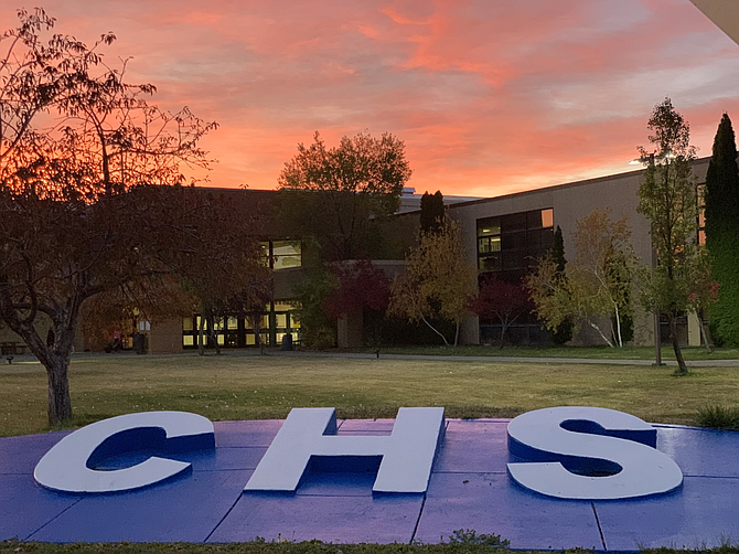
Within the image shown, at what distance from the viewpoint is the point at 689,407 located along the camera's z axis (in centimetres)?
1714

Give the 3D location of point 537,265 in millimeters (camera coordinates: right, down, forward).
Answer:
(8468, -583, 45375)

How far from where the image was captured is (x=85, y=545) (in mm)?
7062

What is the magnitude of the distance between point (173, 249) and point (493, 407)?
21.8 ft

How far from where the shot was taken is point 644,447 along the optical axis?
374 inches

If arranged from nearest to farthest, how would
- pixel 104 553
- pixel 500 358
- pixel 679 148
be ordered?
pixel 104 553 < pixel 679 148 < pixel 500 358

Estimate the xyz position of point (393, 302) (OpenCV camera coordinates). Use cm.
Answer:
(125, 137, 4756)

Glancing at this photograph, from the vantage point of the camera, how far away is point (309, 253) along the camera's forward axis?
53.9m

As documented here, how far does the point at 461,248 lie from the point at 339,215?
11663 millimetres

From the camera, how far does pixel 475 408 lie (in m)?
16.1

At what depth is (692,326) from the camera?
40.5 metres

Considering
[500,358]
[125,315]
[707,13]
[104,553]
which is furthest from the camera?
[500,358]

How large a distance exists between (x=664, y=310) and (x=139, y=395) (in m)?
14.3

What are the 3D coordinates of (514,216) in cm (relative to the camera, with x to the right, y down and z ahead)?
(789, -327, 4903)

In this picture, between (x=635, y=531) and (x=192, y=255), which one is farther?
(x=192, y=255)

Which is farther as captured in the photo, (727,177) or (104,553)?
(727,177)

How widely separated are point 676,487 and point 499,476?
1.73 m

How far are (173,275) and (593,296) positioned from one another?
27527 mm

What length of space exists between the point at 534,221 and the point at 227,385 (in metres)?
26.0

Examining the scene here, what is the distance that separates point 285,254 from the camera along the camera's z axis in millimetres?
60719

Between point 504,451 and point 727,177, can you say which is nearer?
point 504,451

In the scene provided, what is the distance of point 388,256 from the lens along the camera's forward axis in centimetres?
5831

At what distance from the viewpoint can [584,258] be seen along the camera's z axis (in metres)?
40.8
